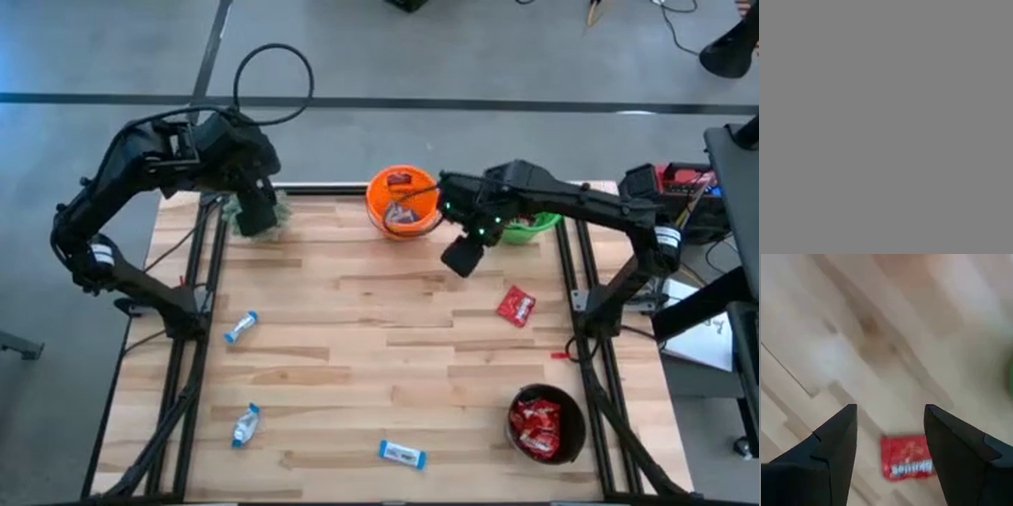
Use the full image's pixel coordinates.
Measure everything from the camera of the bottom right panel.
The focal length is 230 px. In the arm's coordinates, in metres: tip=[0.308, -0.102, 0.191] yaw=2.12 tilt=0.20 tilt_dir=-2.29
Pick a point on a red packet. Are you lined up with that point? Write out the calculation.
Red packet: at (906, 458)
Where the gripper would land: (892, 367)
Gap right in the image ≈ 0.020 m
Gap up in the image ≈ -0.128 m
Image right, in the arm's axes = (cos(yaw), sin(yaw)) = (cos(2.12), sin(2.12)) = (-0.522, 0.853)
Image up, in the arm's axes = (-sin(yaw), cos(yaw)) = (-0.853, -0.522)
Move = gap right × image right + gap up × image up = 0.020 × (-0.522, 0.853) + (-0.128) × (-0.853, -0.522) = (0.099, 0.084) m
Target = tip + move = (0.308, -0.102) + (0.099, 0.084) = (0.407, -0.018) m
Distance to move = √(0.099² + 0.084²) = 0.130 m
Lined up (within 0.02 m)? 0.130 ≥ 0.02, so no
